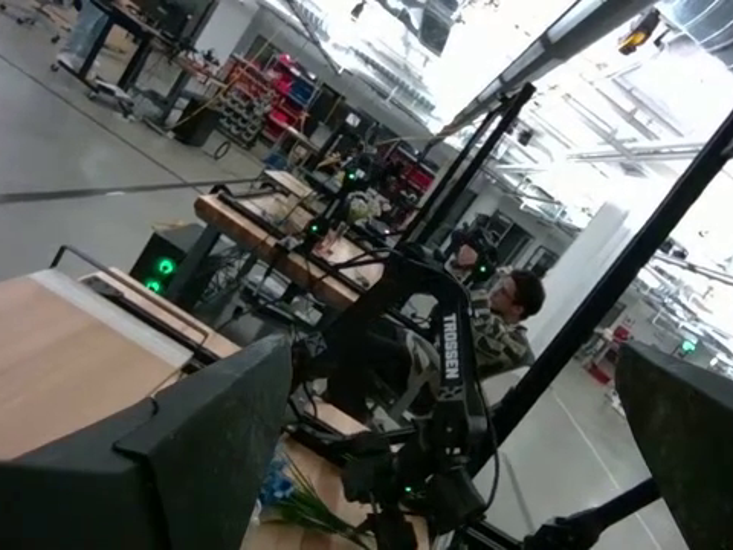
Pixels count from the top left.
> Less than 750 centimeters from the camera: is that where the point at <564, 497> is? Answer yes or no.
Yes.
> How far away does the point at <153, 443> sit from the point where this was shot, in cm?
~6.4 centimeters.
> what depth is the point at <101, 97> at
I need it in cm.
~517.6 centimeters.
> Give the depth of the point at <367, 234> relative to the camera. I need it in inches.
~92.8 inches.
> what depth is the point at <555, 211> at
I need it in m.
~4.854 meters.
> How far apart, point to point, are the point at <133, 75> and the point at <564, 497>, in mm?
~5483 millimeters.
